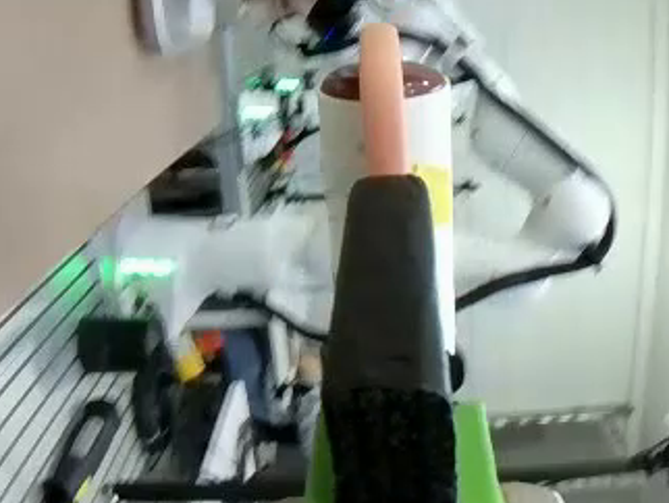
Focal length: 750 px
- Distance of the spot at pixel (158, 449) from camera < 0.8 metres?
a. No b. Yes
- a
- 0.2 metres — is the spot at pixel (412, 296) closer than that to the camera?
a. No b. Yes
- b
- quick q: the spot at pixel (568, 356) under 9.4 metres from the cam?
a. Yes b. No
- a
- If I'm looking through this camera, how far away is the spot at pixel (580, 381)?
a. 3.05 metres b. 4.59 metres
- b
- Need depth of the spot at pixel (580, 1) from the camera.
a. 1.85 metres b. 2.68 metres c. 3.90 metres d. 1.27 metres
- c
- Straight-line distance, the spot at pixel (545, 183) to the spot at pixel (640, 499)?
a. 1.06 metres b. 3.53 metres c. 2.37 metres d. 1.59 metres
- b
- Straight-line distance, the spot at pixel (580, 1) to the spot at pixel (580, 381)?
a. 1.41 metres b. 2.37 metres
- b
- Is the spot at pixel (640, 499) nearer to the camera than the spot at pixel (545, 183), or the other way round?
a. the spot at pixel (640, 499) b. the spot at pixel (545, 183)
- b
